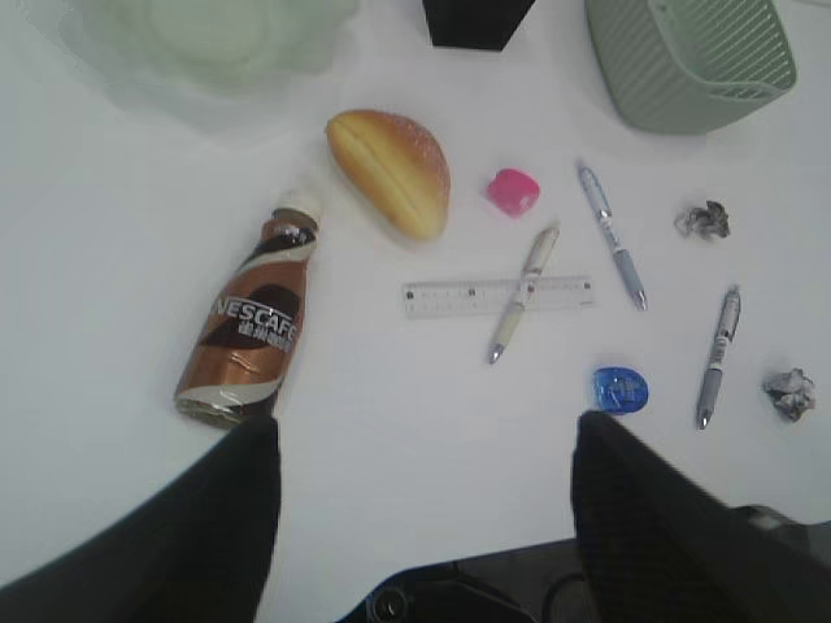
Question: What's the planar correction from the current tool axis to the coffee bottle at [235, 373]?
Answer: 10.7cm to the left, then 10.3cm down.

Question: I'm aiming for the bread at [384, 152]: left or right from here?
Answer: Left.

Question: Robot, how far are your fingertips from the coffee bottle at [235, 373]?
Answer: 26.9cm.

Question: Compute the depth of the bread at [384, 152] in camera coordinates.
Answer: 45.3cm.

